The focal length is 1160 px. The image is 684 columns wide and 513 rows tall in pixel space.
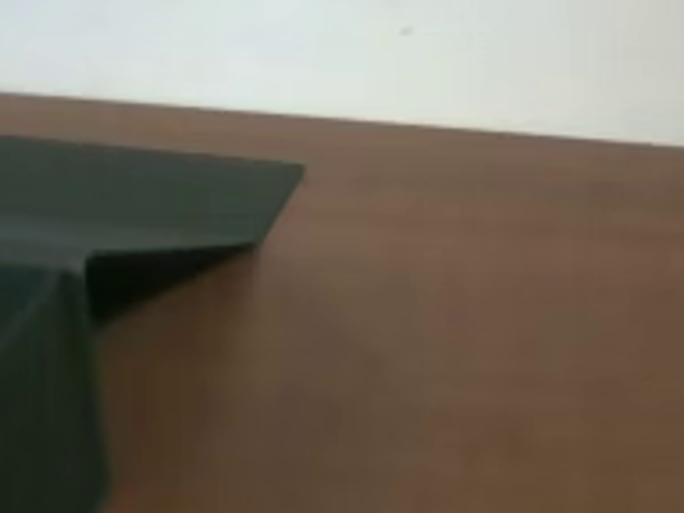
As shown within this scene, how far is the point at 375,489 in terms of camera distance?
1.231ft

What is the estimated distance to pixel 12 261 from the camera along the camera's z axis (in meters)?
0.333

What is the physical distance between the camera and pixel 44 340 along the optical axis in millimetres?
314

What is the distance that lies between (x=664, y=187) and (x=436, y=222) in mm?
124

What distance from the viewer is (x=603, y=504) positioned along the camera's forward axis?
1.194 feet

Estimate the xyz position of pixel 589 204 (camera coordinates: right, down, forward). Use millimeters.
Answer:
(121, -25, 549)

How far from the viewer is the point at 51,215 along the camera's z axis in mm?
538

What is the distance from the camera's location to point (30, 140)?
1.995 ft

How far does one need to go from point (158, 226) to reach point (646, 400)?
23.2 cm

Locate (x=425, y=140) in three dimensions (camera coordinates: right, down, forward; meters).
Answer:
(0.047, -0.061, 0.612)

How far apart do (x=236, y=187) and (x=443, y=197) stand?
3.85 inches

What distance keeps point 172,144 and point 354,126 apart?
0.094 m

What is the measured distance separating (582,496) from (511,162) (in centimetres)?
25.6

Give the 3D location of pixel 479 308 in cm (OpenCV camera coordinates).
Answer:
(5.8, 2.1, 47.0)

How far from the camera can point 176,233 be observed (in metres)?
0.525

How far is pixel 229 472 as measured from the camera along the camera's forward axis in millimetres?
385

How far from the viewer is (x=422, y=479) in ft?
1.240
